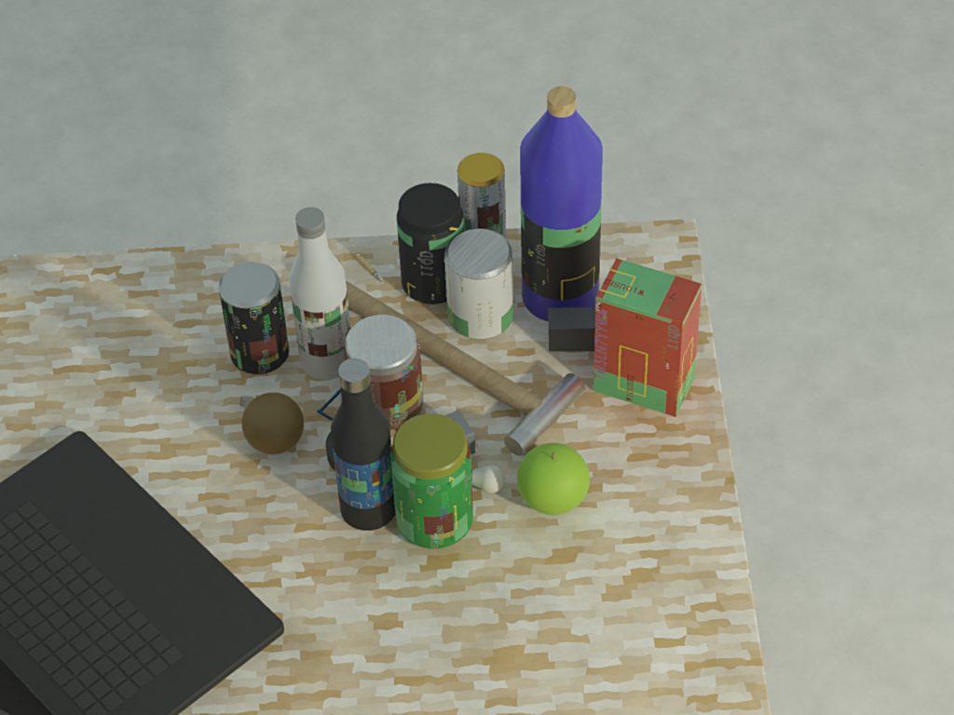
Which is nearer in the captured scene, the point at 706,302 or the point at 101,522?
the point at 101,522

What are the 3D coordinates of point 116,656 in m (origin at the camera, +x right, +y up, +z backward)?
(-0.360, -0.300, -2.258)

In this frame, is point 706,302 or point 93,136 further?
point 93,136

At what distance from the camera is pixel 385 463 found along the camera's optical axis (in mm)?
2291

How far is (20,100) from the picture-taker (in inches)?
145.43

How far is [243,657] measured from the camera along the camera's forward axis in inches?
88.81

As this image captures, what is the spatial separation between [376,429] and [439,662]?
0.242 m

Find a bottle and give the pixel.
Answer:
(318, 299)

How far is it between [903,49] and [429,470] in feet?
5.799

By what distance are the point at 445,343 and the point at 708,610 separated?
1.420ft

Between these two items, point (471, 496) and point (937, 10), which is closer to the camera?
point (471, 496)

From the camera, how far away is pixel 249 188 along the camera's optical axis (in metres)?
3.554

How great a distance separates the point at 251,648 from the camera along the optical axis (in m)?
2.261

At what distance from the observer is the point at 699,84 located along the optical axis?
144.81 inches

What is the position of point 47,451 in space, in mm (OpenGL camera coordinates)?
(-461, -101, -2426)

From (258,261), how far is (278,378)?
0.178 meters

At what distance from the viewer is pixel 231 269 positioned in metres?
2.437

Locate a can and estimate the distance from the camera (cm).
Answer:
(483,192), 250.2 cm

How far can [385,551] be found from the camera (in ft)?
7.698
